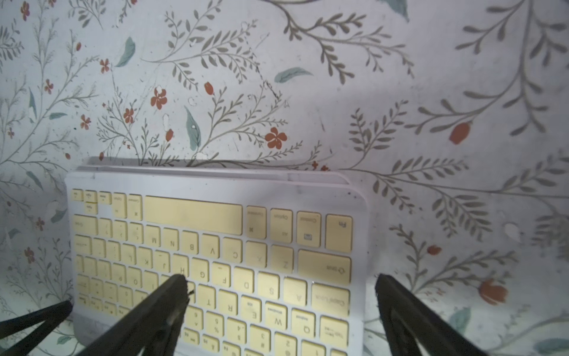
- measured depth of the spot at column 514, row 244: 0.101 metres
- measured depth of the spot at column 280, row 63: 0.130 metres
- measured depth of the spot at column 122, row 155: 0.179 metres
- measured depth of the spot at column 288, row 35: 0.128 metres
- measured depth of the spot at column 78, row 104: 0.191 metres
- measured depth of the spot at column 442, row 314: 0.113 metres
